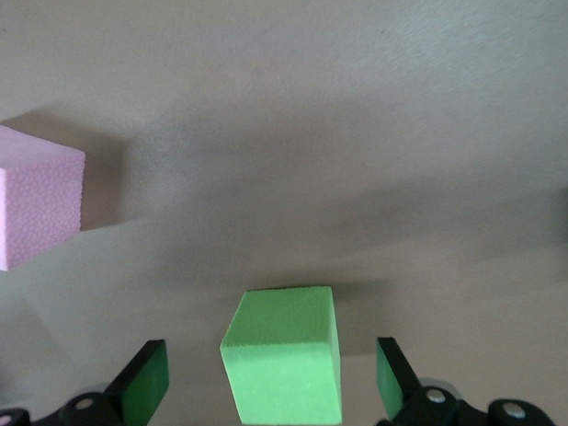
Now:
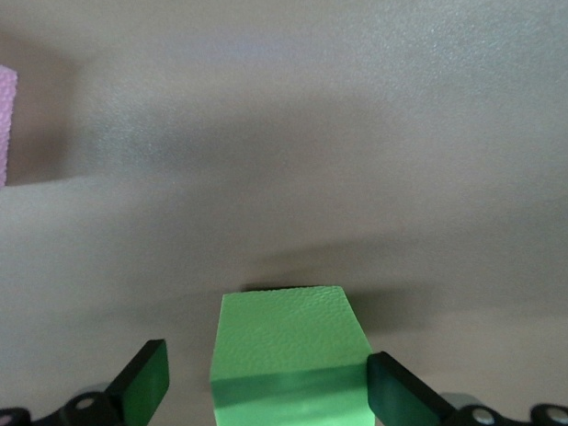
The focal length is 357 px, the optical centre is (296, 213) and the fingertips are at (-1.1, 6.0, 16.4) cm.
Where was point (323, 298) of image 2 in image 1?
[314, 295]
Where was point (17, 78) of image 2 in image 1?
[85, 156]
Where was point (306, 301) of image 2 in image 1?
[301, 297]
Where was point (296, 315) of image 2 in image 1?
[290, 307]
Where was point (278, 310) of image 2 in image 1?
[278, 304]
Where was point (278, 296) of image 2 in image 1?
[282, 294]
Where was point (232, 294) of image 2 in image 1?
[250, 292]
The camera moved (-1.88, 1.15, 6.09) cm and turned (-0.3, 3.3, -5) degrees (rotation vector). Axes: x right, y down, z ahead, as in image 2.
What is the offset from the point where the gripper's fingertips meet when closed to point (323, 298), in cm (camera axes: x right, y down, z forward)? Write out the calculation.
Match in image 1: (314, 295)
Lens distortion: small
Without the rotation = (314, 295) rotated by (0.3, -3.3, 5) degrees = (286, 293)
Disparity in x = 286 - 323 = -37 px
Pixels from centre = 286 - 296 = -10 px
Depth = (focal length · move right - pixels from centre · move ahead) / disparity = (357 · (-1.88) - (-10) · 6.09) / (-37) = (-671.16 - (-60.9)) / (-37) = -610.26 / (-37) = 16.5 cm
Right of the camera = (x - centre x) · depth / focal length = (323 - 296) · 16.5 / 357 = 1.2 cm
Down from the camera = (y - centre y) · depth / focal length = (298 - 213) · 16.5 / 357 = 3.9 cm
From the fingertips = (right, down, depth) - fingertips = (1.2, 3.9, 16.5) - (-1.1, 6.0, 16.4) = (2.3, -2.1, 0.1) cm
Between the fingers? no
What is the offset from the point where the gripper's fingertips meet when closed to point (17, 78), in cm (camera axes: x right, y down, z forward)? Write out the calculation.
Match in image 1: (85, 156)
Lens distortion: small
Without the rotation = (85, 156) rotated by (0.3, -3.3, 5) degrees = (62, 132)
Disparity in y = 132 - 78 = 54 px
Pixels from centre = 132 - 213 = -81 px
Depth = (focal length · move down - pixels from centre · move ahead) / disparity = (357 · 1.15 - (-81) · 6.09) / 54 = (410.55 - (-493.29)) / 54 = 903.84 / 54 = 16.7 cm
Right of the camera ≈ -13.2 cm
Down from the camera ≈ -6.4 cm
From the fingertips = (right, down, depth) - fingertips = (-13.2, -6.4, 16.7) - (-1.1, 6.0, 16.4) = (-12.1, -12.4, 0.3) cm
Between the fingers? no
